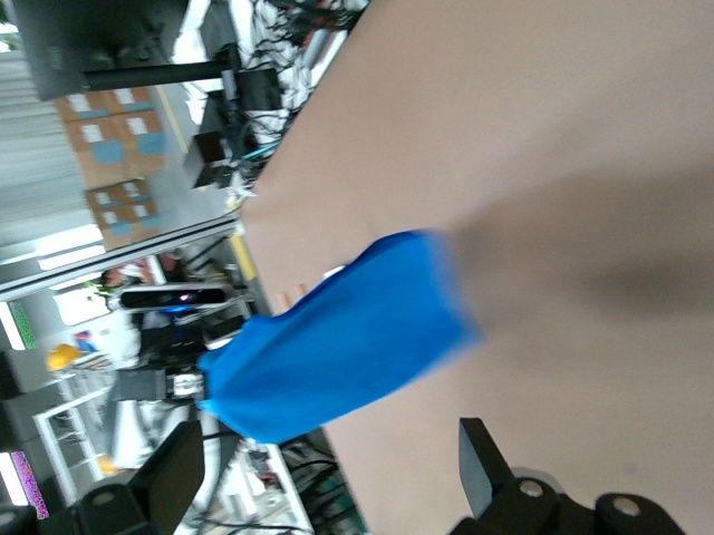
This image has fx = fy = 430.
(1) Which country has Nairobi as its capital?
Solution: Kenya
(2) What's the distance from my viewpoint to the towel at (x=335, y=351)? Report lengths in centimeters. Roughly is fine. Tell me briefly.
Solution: About 35 centimeters.
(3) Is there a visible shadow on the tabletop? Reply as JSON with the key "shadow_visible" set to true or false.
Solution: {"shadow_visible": true}
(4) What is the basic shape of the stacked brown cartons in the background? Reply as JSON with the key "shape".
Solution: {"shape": "box-shaped"}
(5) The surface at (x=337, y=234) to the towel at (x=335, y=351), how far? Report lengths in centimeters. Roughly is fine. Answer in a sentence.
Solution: I get 51 centimeters.
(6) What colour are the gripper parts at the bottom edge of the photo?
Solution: Black
